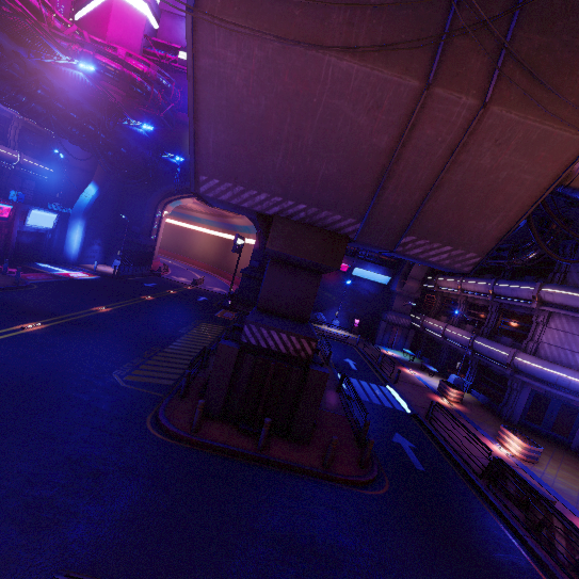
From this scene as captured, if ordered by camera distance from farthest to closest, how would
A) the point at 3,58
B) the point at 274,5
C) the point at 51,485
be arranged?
the point at 3,58
the point at 274,5
the point at 51,485

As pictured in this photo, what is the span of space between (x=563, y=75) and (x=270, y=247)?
8745 mm

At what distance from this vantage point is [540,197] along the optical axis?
9730 millimetres

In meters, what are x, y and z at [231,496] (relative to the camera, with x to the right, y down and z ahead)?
(-1.49, 5.38, 8.52)

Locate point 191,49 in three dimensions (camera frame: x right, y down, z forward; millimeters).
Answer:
(-2397, -5818, 8688)

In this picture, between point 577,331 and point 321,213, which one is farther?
point 577,331

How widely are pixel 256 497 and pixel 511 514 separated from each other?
8903 millimetres

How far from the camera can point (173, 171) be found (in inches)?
1554

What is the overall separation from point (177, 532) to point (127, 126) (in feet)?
90.1

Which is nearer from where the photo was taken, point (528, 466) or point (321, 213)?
point (321, 213)

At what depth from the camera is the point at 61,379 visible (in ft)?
39.2

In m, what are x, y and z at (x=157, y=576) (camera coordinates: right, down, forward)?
(-2.43, 5.29, 5.95)

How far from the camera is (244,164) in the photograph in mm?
10737

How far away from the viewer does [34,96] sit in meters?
21.2

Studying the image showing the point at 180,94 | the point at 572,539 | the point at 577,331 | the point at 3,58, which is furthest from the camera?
the point at 180,94

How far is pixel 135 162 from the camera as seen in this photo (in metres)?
33.7

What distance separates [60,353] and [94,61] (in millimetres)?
27150

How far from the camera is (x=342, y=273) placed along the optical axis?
41877 millimetres

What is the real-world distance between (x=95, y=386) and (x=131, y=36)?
41757 mm

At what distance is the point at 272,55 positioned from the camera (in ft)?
27.9

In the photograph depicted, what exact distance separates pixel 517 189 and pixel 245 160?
25.6ft

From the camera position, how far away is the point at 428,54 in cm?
832

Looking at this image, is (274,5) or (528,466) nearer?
(274,5)
